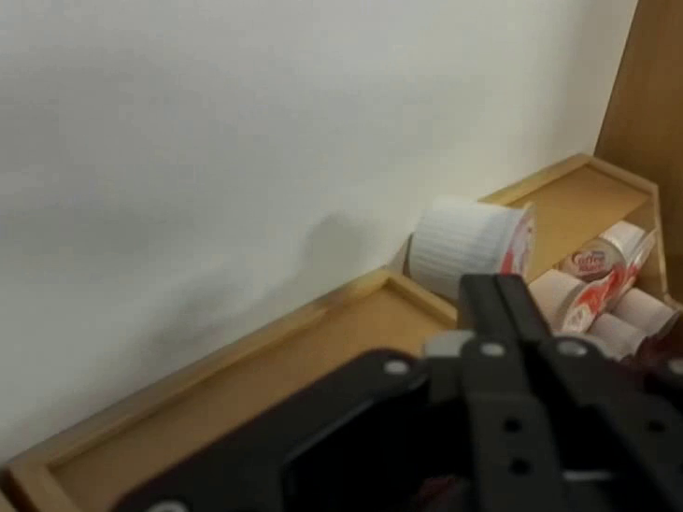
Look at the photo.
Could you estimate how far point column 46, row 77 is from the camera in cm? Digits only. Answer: 14.8
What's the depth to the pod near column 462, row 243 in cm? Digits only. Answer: 28.3
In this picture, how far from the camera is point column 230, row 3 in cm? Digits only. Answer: 17.2
